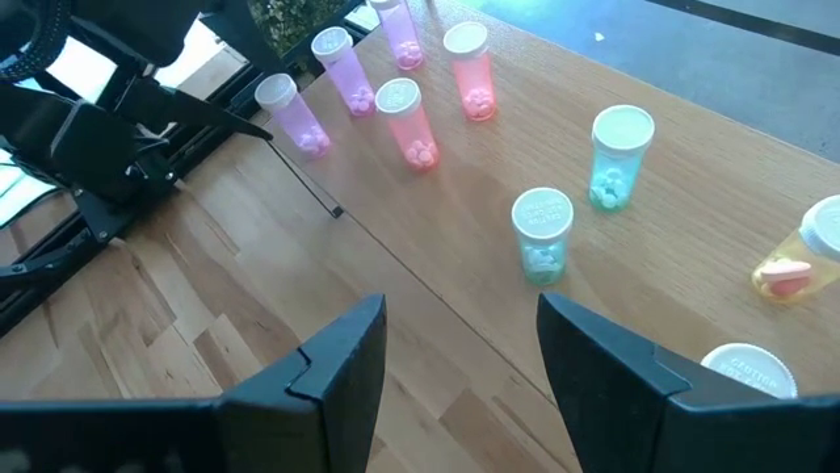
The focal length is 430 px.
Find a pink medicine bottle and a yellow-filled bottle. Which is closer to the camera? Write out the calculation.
Pink medicine bottle: pixel (334, 51), depth ≈ 28.6 cm
Yellow-filled bottle: pixel (801, 268), depth ≈ 18.5 cm
Compare the depths: 18.5 < 28.6
Answer: yellow-filled bottle
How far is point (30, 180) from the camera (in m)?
0.647
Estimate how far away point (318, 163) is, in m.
0.320
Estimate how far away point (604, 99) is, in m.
0.284
